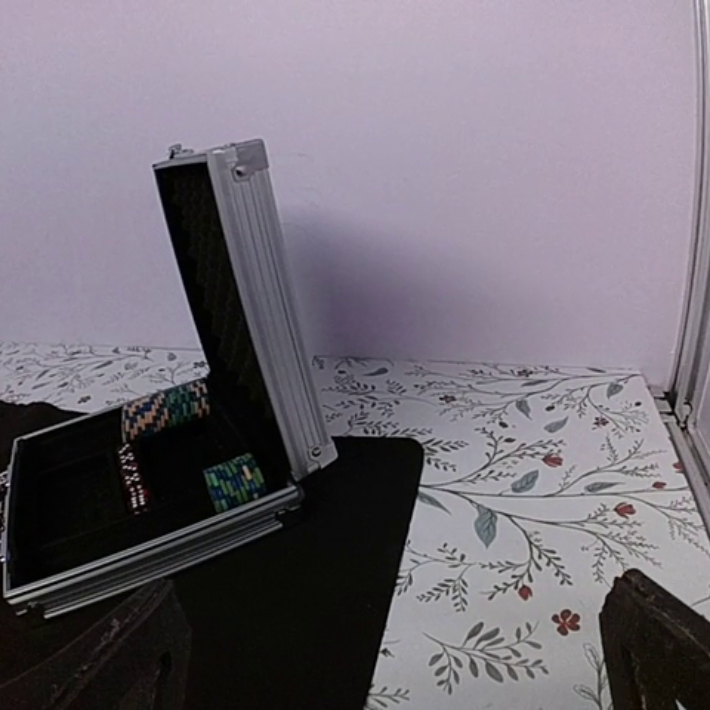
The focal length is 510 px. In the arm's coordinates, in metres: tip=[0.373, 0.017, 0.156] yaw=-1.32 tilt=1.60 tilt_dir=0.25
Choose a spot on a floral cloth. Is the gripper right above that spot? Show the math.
Floral cloth: pixel (555, 488)
Spot straight below the gripper: below the picture
Error right in the picture ≈ 0.108 m
Error up in the picture ≈ 0.206 m
Picture right, in the arm's axes = (cos(yaw), sin(yaw)) = (cos(-1.32), sin(-1.32)) = (0.248, -0.969)
Picture up, in the arm's axes = (-sin(yaw), cos(yaw)) = (0.969, 0.248)
Move = error right * picture right + error up * picture up = 0.108 * (0.248, -0.969) + 0.206 * (0.969, 0.248) = (0.226, -0.054) m
Goal = tip + move = (0.373, 0.017) + (0.226, -0.054) = (0.599, -0.037) m
Length of the move = sqrt(0.226^2 + (-0.054)^2) = 0.232 m
Lined up (within 0.02 m)? 0.232 >= 0.02, so no
